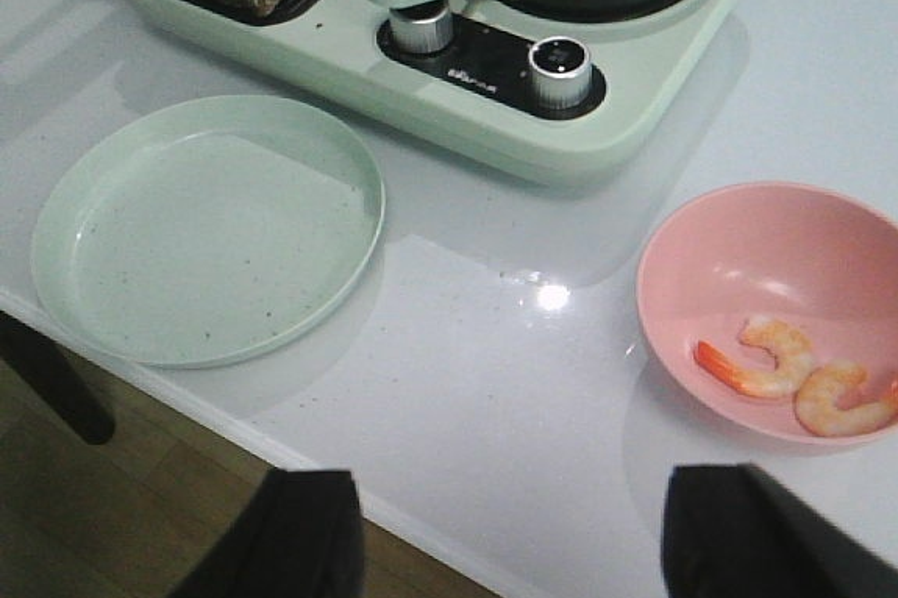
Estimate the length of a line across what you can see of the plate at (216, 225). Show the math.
True size ~ 18.4 cm
Opposite edges: (36, 290), (380, 175)
Size in the image = sqrt((380 - 36)**2 + (290 - 175)**2) = 363 px
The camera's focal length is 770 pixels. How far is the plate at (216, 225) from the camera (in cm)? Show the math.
Depth = focal length * true size / size in the image = 770 * 18.4 / 363 = 39.0 cm
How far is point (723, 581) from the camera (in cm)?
8.8
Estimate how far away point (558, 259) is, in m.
0.419
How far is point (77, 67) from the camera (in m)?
0.515
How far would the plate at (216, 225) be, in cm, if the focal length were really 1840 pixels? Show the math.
Depth = focal length * true size / size in the image = 1840 * 18.4 / 363 = 93.3 cm
